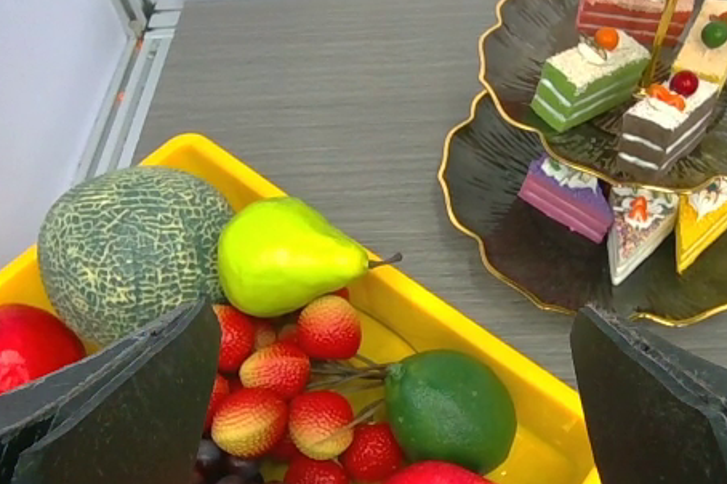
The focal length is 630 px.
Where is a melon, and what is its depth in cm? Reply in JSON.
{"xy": [128, 241], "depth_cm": 34.6}
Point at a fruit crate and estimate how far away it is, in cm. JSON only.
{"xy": [548, 475], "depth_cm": 37.1}
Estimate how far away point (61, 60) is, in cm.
55.8
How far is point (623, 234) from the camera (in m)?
0.42
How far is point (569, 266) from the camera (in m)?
0.44
